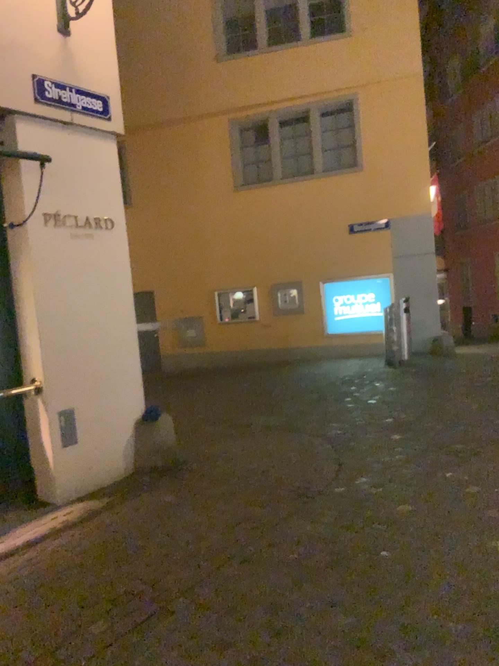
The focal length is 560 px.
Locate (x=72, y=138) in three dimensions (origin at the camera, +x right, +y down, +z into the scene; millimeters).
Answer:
(-1462, -1563, 4645)

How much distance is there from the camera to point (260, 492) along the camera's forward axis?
428 cm

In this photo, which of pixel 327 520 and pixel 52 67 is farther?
pixel 52 67

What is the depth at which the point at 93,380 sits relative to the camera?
4.76 m

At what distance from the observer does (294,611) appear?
2.64 m

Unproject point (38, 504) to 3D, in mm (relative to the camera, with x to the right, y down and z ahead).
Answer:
(-1622, 1385, 4320)

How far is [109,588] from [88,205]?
9.99ft

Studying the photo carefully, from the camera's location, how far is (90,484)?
15.2 feet

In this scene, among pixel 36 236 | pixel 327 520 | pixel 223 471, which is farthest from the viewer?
pixel 223 471

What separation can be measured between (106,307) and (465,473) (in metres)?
3.21

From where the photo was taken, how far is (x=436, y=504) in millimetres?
3660

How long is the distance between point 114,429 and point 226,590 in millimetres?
2301

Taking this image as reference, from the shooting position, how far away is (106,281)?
4.88 m

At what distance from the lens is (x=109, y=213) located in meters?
4.90

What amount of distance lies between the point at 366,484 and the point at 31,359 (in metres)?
2.77

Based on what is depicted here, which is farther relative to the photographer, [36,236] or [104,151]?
[104,151]

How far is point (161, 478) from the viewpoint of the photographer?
4734mm

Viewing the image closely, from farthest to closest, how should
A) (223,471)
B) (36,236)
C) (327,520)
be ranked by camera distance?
(223,471)
(36,236)
(327,520)

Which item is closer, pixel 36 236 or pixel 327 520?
pixel 327 520

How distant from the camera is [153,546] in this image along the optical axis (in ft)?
11.5

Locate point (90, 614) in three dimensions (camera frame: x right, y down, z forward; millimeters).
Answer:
(-799, 1462, 2832)

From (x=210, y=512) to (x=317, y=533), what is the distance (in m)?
0.87

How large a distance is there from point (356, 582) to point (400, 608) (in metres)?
0.30
